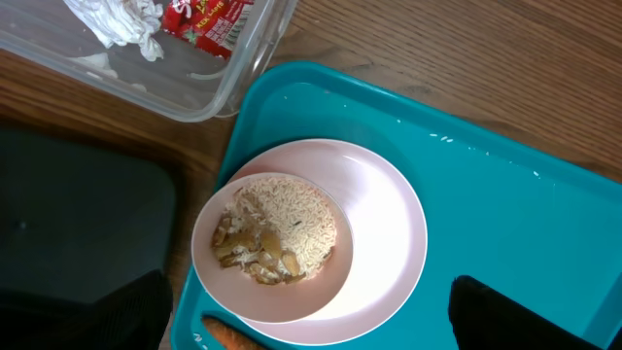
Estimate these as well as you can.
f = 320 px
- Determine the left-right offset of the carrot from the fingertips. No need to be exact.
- Left 3 inches
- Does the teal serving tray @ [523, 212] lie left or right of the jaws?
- Right
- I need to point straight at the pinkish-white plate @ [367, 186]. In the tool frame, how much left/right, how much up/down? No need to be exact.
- Right 2 inches; down 2 inches
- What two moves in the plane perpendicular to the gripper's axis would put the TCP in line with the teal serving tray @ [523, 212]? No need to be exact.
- Right 8 inches; down 3 inches
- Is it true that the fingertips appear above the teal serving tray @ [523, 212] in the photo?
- No
